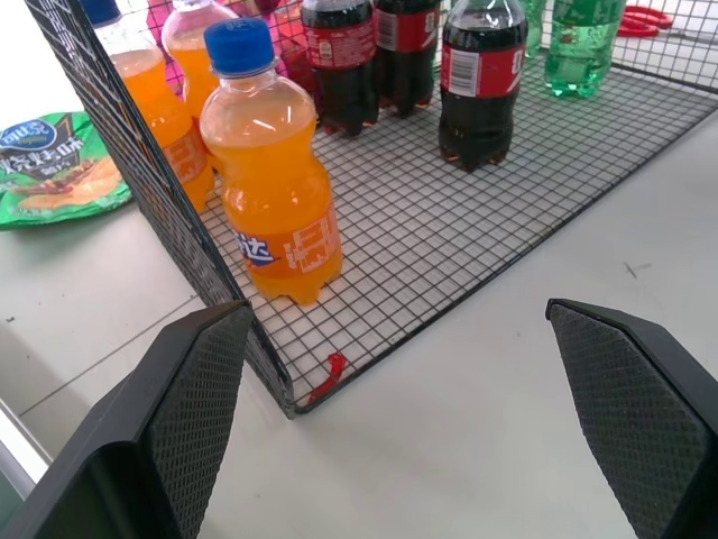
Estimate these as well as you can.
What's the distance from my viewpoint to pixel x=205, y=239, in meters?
0.159

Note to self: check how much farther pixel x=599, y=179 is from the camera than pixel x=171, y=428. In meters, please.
0.281

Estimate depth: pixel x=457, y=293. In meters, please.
0.278

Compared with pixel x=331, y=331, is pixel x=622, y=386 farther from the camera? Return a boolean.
false

